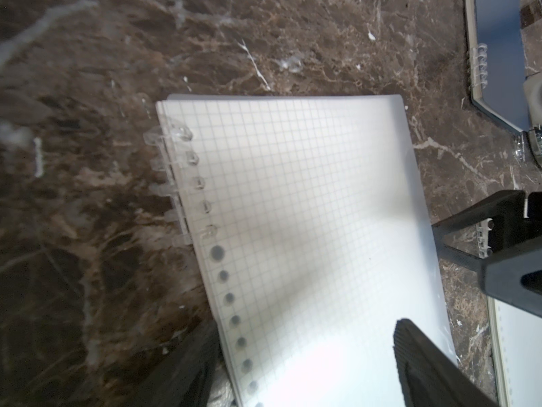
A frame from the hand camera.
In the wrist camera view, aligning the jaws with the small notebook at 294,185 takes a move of 0.006 m left and 0.040 m up.
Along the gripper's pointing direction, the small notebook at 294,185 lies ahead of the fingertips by 0.052 m.
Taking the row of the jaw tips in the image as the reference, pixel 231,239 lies above it.
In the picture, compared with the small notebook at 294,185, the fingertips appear lower.
